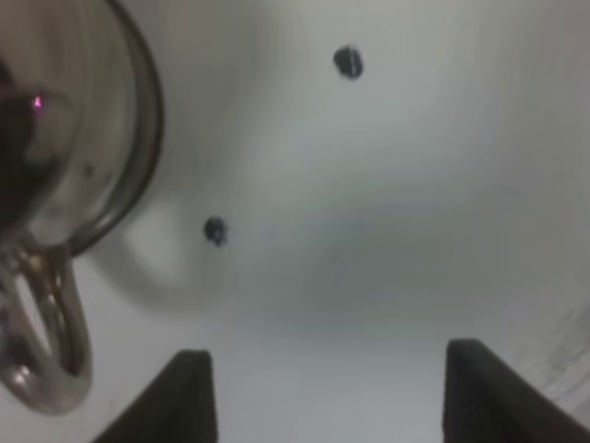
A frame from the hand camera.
Q: 9 cm: is the spot at pixel x=98, y=241 farther than that from the camera? Answer yes or no.
A: yes
Q: 9.3 cm: is the spot at pixel x=345, y=120 farther than that from the camera? Answer yes or no.
A: yes
Q: 38 cm: is the spot at pixel x=139, y=224 farther than that from the camera? Answer yes or no.
A: no
Q: 57 cm: is the spot at pixel x=543, y=330 farther than that from the camera? Answer yes or no.
A: no
Q: 19 cm: is the spot at pixel x=533, y=435 farther than that from the camera? Answer yes or no.
A: no
Q: 10 cm: is the spot at pixel x=465, y=228 farther than that from the camera? Answer yes or no.
A: yes
Q: What's the depth to the spot at pixel x=433, y=66, in cm?
A: 21.7
Q: How far apart are the spot at pixel x=433, y=66 and the spot at pixel x=345, y=120 in real space, point to point, in cm?
A: 3.6
